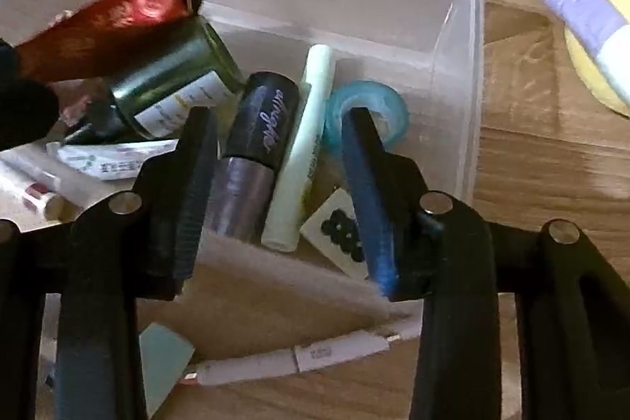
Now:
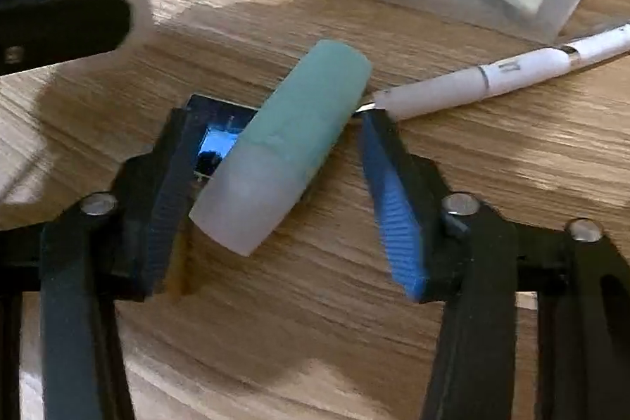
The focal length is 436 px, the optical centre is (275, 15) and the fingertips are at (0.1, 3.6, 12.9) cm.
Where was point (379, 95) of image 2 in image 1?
[201, 367]
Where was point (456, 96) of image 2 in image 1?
[267, 374]
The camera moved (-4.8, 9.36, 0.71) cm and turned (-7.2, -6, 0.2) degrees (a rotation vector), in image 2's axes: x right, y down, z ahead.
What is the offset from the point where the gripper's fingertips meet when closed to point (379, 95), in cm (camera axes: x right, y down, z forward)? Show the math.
Same point in image 1: (201, 367)
Lens distortion: too large to triangulate
Depth by eye ~ 13.5 cm
Right of the camera = (x - centre x) * depth / focal length = (379 - 275) * 13.5 / 436 = 3.2 cm
Down from the camera = (y - centre y) * depth / focal length = (95 - 15) * 13.5 / 436 = 2.5 cm
Offset = (right, down, depth) - fingertips = (3.2, 2.5, 13.5) - (0.1, 3.6, 12.9) = (3.1, -1.1, 0.6) cm
Between the fingers? maybe
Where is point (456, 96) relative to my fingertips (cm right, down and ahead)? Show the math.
Same point in image 1: (267, 374)
Lens distortion: too large to triangulate
Depth by eye ~ 13.2 cm
Right of the camera ~ 5.9 cm
Down from the camera ~ 2.7 cm
Offset = (right, down, depth) - fingertips = (5.9, 2.7, 13.2) - (0.1, 3.6, 12.9) = (5.8, -0.9, 0.3) cm
Between the fingers? no
